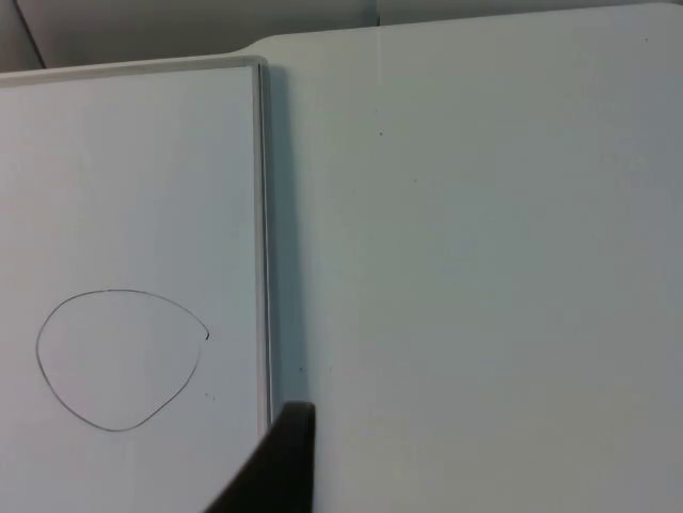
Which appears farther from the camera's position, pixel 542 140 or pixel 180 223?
pixel 542 140

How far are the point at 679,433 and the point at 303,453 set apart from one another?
37.4cm

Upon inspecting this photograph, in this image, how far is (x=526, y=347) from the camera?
1.452 ft

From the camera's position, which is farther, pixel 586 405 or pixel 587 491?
pixel 586 405

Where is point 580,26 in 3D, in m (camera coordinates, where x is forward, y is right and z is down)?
(0.695, 0.253, -0.263)

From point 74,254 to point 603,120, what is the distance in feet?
1.540

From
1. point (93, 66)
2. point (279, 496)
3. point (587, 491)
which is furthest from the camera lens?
point (93, 66)

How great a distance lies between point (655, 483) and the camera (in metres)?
0.379

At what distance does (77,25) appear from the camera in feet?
2.422

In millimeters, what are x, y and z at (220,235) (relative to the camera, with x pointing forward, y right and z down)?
(521, -96, -32)

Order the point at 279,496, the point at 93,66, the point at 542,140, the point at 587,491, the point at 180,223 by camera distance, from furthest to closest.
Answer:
1. the point at 93,66
2. the point at 542,140
3. the point at 180,223
4. the point at 587,491
5. the point at 279,496

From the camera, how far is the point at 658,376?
0.422m

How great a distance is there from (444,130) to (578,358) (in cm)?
25.7

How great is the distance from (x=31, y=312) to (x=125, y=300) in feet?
0.222

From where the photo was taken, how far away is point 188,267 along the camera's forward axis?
50.1 centimetres

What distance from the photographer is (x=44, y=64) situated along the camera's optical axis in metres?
0.772

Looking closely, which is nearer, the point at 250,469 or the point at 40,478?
the point at 250,469

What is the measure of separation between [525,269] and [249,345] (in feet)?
0.692

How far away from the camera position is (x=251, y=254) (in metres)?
0.505

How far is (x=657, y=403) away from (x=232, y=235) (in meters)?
0.325

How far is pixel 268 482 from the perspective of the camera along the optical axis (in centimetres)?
8.7

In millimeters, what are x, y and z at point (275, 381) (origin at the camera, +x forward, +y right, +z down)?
(435, -43, 71)

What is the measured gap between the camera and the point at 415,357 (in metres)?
0.442
